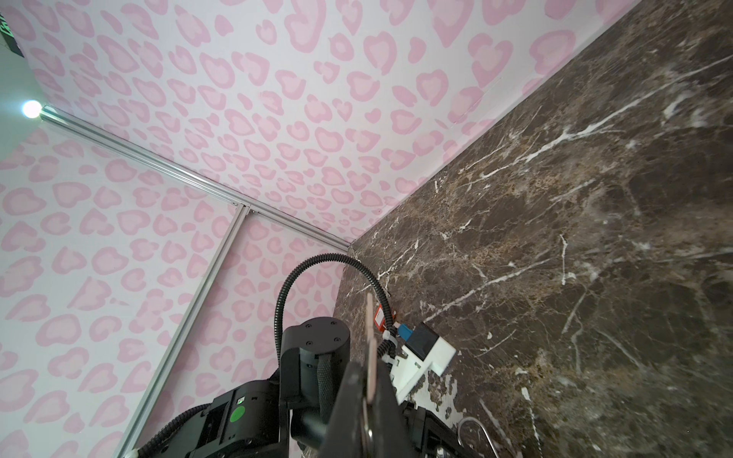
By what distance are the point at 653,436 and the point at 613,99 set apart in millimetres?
313

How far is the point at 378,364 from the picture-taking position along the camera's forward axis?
8.9cm

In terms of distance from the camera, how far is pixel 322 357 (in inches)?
9.20

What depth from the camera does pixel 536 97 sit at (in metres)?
0.404

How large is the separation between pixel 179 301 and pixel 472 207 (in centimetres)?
79.4

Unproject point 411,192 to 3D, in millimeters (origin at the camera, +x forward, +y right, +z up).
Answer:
(673, 122, 92)

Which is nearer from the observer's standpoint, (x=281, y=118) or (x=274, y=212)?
(x=281, y=118)

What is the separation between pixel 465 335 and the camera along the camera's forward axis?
35.8 cm

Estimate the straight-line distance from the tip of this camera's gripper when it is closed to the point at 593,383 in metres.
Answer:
0.247

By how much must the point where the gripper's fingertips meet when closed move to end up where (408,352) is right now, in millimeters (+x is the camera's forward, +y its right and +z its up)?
(176, 47, -69)

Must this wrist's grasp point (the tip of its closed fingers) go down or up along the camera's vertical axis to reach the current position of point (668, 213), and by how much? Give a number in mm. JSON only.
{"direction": "up", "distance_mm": 64}

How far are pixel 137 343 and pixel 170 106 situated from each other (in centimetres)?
57.2

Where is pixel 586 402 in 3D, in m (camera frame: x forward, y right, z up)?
(0.221, 0.191, -0.139)

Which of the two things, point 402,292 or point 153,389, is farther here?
point 153,389

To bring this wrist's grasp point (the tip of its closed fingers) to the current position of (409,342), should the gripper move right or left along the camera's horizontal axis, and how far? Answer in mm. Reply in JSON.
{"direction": "right", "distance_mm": 49}

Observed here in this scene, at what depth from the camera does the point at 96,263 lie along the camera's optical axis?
2.199 ft

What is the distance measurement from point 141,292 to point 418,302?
2.416ft

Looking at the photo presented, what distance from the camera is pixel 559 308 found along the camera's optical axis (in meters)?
0.266

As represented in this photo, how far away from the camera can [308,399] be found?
0.807 feet

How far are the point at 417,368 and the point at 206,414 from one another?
0.221m

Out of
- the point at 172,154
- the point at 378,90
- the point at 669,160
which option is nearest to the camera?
the point at 669,160

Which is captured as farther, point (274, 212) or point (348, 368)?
point (274, 212)

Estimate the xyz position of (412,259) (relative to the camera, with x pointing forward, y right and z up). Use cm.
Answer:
(55.0, 10.2, -5.8)

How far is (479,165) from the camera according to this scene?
18.43 inches

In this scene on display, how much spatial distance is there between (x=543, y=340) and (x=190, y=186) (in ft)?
3.217

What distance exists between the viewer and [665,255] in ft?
0.695

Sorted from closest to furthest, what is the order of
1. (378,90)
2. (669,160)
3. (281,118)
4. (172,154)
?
(669,160) < (378,90) < (281,118) < (172,154)
